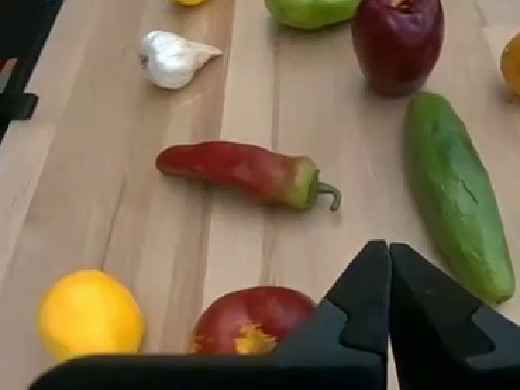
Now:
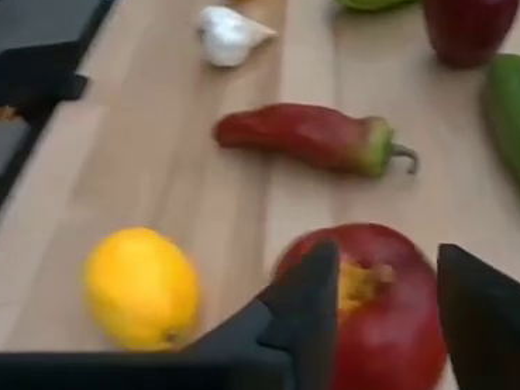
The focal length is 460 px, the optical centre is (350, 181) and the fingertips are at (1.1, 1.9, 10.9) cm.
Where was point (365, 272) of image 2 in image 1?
[267, 336]
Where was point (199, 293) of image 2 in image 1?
[143, 329]
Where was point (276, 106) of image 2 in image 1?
[214, 143]
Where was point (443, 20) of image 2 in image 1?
[369, 58]
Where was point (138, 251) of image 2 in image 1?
[85, 295]
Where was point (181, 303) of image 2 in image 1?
[125, 342]
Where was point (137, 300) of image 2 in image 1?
[84, 342]
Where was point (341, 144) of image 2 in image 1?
[272, 184]
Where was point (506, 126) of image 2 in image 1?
[417, 168]
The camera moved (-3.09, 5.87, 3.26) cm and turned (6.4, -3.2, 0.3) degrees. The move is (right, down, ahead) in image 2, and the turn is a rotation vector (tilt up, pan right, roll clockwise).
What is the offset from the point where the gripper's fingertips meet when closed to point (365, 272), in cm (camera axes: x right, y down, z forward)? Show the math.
Match in image 1: (267, 336)
Lens distortion: small
Corrected for the turn = (267, 336) rotated by (-6.4, 3.2, -0.3) degrees = (291, 394)
Shift in y = 394 − 272 = 122 px
Pixels from centre = 394 − 181 = 213 px
Depth = (focal length × move down − pixels from centre × move ahead) ÷ shift = (460 × 5.87 − 213 × 3.26) ÷ 122 = (2700.2 − 694.38) ÷ 122 = 2005.82 ÷ 122 = 16.4 cm
Right of the camera = (x − centre x) × depth ÷ focal length = (365 − 350) × 16.4 ÷ 460 = 0.5 cm
Down from the camera = (y − centre y) × depth ÷ focal length = (272 − 181) × 16.4 ÷ 460 = 3.2 cm
From the fingertips = (right, down, depth) − fingertips = (0.5, 3.2, 16.4) − (1.1, 1.9, 10.9) = (-0.6, 1.3, 5.5) cm
Between the fingers? no
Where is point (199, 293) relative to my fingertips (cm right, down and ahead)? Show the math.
Match in image 1: (143, 329)
Lens distortion: small
Corrected for the turn = (143, 329) rotated by (-6.4, 3.2, -0.3) degrees = (166, 385)
Shift in y = 385 − 293 = 92 px
Pixels from centre = 385 − 181 = 204 px
Depth = (focal length × move down − pixels from centre × move ahead) ÷ shift = (460 × 5.87 − 204 × 3.26) ÷ 92 = (2700.2 − 665.04) ÷ 92 = 2035.16 ÷ 92 = 22.1 cm
Right of the camera = (x − centre x) × depth ÷ focal length = (199 − 350) × 22.1 ÷ 460 = -7.3 cm
Down from the camera = (y − centre y) × depth ÷ focal length = (293 − 181) × 22.1 ÷ 460 = 5.4 cm
From the fingertips = (right, down, depth) − fingertips = (-7.3, 5.4, 22.1) − (1.1, 1.9, 10.9) = (-8.4, 3.5, 11.2) cm
Between the fingers? no
